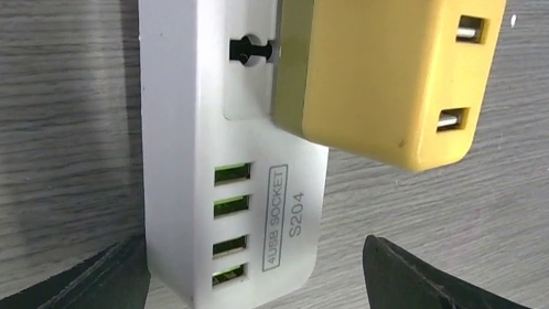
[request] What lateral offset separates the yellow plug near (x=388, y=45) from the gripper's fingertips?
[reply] Estimate: 2.8 cm to the right.
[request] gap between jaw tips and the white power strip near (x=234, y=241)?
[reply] roughly 2.7 cm
